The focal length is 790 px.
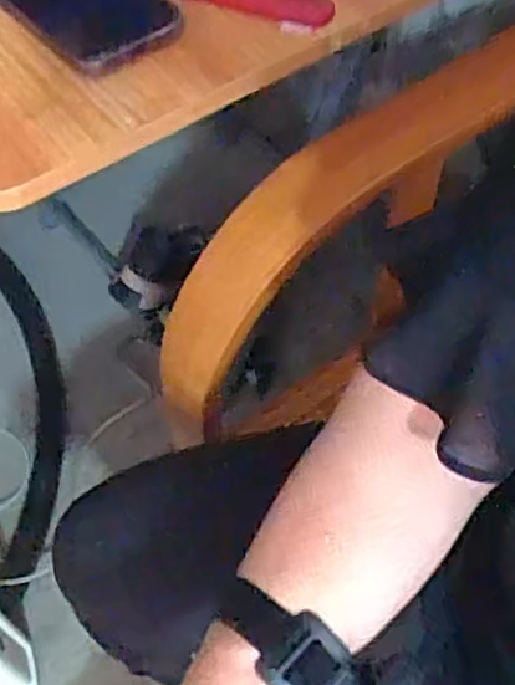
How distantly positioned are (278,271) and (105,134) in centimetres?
17.3

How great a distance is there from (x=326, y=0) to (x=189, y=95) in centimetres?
12.3

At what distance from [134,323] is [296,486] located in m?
0.864

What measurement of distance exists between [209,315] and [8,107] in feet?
0.710

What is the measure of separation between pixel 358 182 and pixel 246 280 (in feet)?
0.359

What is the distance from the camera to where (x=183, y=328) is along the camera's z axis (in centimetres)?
63.8

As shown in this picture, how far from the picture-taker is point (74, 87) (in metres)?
0.490

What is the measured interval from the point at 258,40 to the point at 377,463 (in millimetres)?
294

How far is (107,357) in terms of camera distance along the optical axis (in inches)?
49.02

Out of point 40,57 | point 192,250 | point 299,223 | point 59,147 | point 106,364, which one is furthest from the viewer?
point 106,364

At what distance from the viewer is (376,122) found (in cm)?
62.4

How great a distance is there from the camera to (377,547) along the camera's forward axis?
1.197 feet

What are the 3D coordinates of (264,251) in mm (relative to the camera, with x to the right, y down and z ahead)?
(5, -67, 588)

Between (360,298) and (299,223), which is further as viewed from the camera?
(360,298)

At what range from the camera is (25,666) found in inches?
34.17

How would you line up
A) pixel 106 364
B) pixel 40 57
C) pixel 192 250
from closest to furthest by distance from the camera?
pixel 40 57 → pixel 192 250 → pixel 106 364

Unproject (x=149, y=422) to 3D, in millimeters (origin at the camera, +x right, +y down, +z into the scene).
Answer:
(-152, 112, 1115)

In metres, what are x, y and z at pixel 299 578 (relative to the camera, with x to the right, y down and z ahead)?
(0.019, 0.107, 0.358)

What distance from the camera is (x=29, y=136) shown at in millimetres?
469

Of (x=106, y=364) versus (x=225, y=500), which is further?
(x=106, y=364)

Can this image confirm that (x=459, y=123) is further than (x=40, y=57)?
Yes

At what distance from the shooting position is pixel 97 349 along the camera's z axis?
123.3cm

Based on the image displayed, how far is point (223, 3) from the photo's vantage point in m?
0.543
